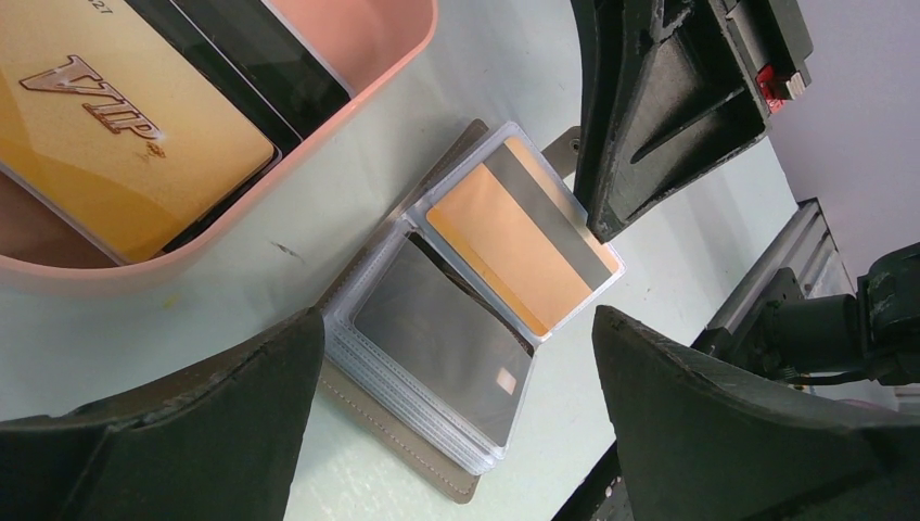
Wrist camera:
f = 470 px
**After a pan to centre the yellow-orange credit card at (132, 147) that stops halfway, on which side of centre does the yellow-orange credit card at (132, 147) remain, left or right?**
Left.

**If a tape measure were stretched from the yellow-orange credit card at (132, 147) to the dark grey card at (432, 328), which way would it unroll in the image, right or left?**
Right.

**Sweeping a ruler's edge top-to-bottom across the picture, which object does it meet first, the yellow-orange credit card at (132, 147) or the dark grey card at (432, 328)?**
The yellow-orange credit card.

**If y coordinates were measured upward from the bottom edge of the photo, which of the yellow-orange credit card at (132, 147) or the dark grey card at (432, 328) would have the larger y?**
The yellow-orange credit card.

